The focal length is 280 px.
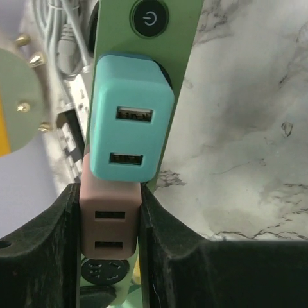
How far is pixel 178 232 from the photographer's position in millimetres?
84

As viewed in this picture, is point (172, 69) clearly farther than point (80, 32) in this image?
No

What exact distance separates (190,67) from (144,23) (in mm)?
94

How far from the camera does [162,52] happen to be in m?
0.114

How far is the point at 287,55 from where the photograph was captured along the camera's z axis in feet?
0.466

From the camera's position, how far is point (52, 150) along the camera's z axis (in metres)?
0.641

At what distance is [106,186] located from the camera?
0.114 meters

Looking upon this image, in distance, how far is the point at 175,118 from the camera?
8.90 inches

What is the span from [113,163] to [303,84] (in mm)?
99

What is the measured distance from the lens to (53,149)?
632 millimetres

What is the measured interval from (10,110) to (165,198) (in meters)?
0.377

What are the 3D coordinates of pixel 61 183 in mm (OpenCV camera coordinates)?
(-224, 72, 655)

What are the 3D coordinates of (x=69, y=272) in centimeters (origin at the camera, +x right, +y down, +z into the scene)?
(-2.7, 3.7, 8.4)

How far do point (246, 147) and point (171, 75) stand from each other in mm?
80

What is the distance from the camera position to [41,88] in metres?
0.542

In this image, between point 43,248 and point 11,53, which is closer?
point 43,248

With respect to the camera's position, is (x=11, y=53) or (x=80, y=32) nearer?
(x=80, y=32)
